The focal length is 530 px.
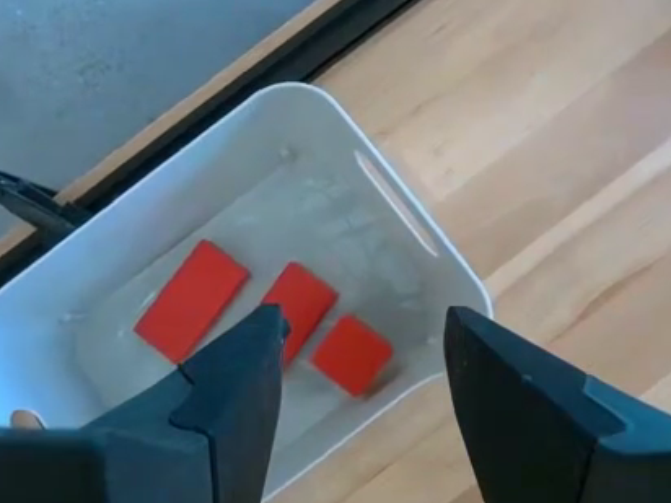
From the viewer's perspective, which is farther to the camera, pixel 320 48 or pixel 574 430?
pixel 320 48

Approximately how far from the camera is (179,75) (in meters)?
1.110

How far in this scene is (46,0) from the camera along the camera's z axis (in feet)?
3.753

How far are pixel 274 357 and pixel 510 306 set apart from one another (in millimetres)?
218

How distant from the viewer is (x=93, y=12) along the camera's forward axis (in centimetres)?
113.6

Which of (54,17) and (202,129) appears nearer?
(202,129)

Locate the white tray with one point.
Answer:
[403,227]

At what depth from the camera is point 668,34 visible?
0.962 ft

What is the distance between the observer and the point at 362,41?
0.298m

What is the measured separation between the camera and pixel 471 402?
0.301ft

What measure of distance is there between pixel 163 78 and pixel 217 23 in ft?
0.550

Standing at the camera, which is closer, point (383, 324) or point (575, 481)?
point (575, 481)

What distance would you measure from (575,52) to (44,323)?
0.314m

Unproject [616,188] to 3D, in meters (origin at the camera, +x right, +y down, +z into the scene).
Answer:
(0.150, -0.034, 0.286)

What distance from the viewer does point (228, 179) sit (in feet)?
0.857

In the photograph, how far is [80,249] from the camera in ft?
0.734

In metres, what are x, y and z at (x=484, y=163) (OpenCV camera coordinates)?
(0.081, -0.048, 0.290)

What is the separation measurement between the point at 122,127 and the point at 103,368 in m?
0.948
